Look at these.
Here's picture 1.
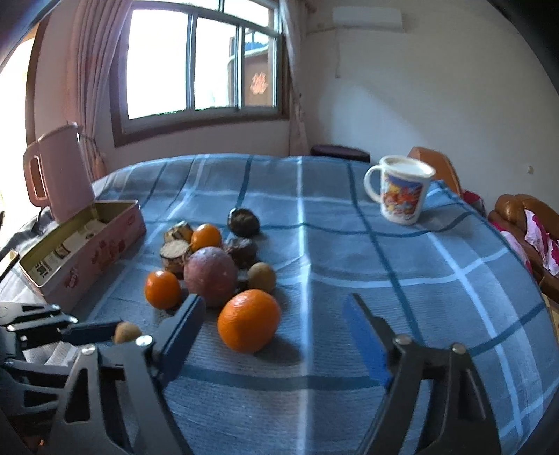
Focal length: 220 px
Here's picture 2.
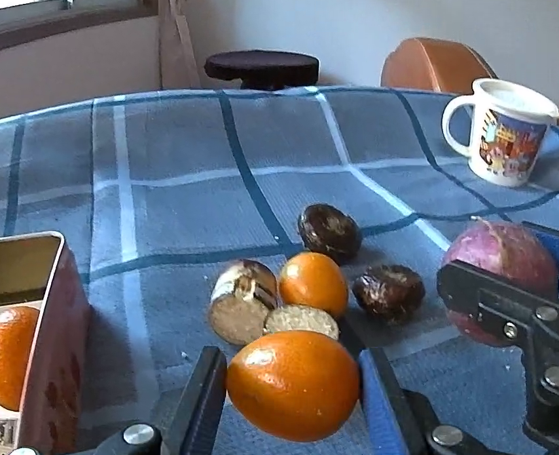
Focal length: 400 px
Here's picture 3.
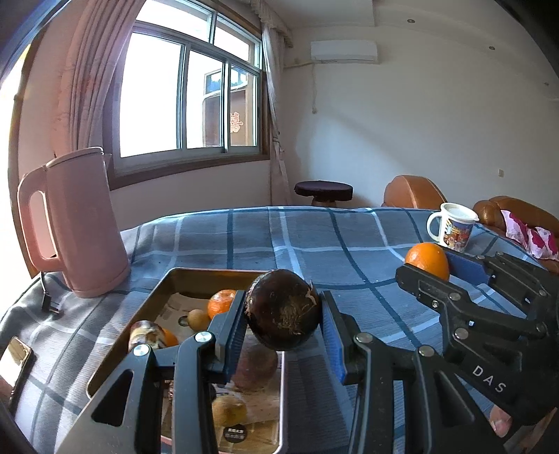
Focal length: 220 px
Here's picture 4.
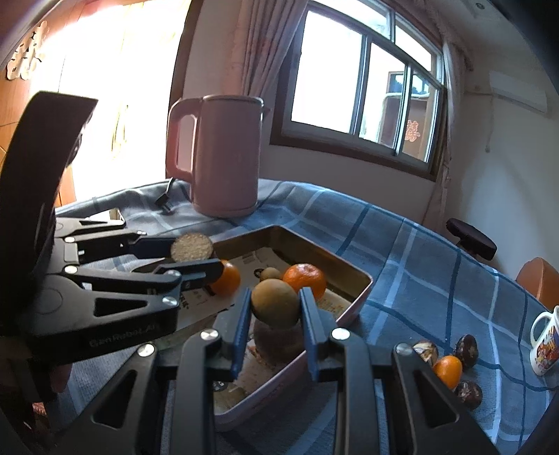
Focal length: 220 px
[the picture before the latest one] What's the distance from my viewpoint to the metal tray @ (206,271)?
~24.8 centimeters

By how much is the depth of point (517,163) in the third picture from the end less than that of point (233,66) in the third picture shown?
114.5 centimeters

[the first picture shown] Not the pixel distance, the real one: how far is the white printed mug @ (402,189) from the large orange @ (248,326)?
~29.5 centimeters

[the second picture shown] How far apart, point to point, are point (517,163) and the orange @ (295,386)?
~37.8 centimeters

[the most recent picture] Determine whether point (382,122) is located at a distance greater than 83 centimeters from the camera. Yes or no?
yes

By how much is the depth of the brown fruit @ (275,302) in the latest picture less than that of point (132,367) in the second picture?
7.3 centimeters

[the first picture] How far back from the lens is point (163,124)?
~112.4 centimeters

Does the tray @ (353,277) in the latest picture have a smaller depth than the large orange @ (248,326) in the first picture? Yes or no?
no

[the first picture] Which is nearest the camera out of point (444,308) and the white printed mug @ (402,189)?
point (444,308)

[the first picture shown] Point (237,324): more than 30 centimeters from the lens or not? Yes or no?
no

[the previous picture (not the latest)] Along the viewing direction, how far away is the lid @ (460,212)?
~36.9 centimeters

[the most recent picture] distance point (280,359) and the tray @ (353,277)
~12.6 centimeters

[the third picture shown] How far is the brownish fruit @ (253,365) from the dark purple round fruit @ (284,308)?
~7.5 centimeters

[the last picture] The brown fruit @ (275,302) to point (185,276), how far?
~6.0 centimeters

